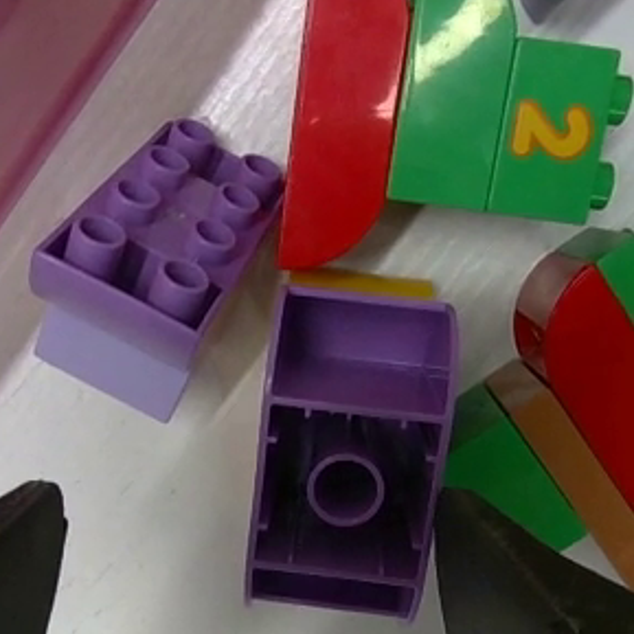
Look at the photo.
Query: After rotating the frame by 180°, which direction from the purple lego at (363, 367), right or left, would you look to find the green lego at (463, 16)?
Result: left
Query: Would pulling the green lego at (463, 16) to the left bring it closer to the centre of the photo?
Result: yes
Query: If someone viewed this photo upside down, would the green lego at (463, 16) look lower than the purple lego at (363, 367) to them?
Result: yes
